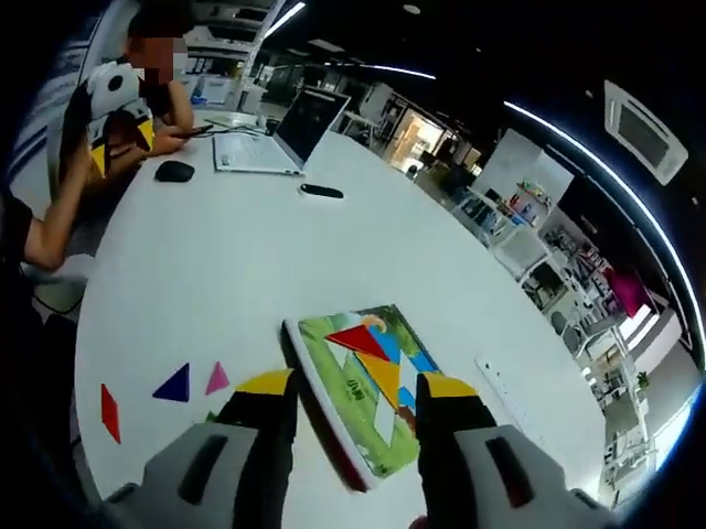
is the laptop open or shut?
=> open
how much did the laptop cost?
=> can't tell from the photo
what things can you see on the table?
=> a laptop, a mouse, a book or board, colored shape pieces, a small black object
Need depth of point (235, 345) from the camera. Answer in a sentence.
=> Looking through the camera, point (235, 345) is about 0.221 meters away.
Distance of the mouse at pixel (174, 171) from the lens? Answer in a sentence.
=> The estimated depth of the mouse at pixel (174, 171) from the camera is 0.361 meters.
